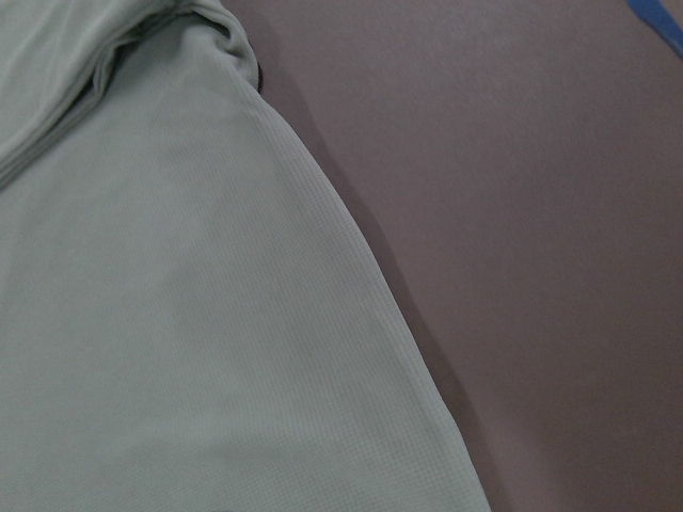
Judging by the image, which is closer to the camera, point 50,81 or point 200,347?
point 200,347

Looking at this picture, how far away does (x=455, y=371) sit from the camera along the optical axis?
0.701 ft

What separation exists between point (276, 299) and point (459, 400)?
0.100 metres

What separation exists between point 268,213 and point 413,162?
8.0cm

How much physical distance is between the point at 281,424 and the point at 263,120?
158 mm

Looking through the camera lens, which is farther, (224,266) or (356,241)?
(224,266)

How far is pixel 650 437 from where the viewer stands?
0.601 feet

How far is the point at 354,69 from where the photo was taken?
0.256m

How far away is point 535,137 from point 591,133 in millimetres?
22

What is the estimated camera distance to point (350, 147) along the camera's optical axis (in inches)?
9.84

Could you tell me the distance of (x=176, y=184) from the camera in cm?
28.8

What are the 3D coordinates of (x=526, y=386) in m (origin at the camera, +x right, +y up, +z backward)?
(0.075, -0.054, -0.202)

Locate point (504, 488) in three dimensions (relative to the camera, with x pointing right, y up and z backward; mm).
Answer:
(65, -95, -199)

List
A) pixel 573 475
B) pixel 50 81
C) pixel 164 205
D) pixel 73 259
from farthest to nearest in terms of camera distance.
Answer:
pixel 50 81, pixel 73 259, pixel 164 205, pixel 573 475

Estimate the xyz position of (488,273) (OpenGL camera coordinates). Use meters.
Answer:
(0.063, -0.008, -0.215)

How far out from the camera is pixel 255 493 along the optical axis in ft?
0.782

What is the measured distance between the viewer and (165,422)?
0.266 meters

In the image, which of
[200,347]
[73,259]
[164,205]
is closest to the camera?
[200,347]

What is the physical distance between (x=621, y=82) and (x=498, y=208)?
7.1cm

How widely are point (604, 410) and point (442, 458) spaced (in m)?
0.066

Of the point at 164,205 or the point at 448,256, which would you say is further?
the point at 164,205

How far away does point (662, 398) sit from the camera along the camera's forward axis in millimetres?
184

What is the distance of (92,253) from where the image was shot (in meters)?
0.306
